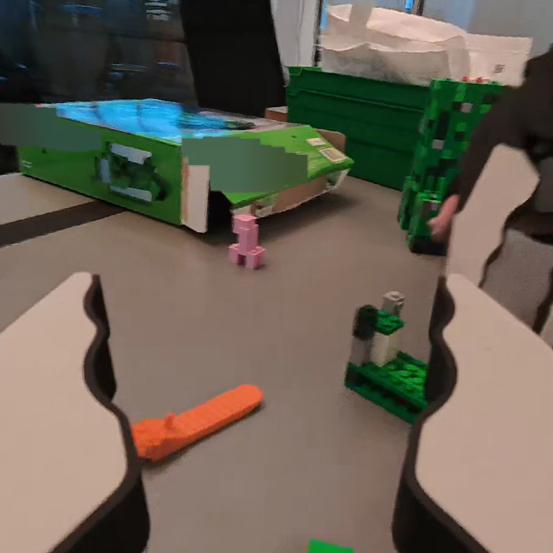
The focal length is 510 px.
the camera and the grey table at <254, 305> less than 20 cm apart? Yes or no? No.
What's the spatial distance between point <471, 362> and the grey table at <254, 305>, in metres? Around 0.27 m, point to point.
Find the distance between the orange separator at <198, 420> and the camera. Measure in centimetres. 24 cm from the camera.
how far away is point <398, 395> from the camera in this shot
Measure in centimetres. Point <398, 395> sits about 27 cm away.
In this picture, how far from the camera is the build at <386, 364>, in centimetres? That's 27 cm.
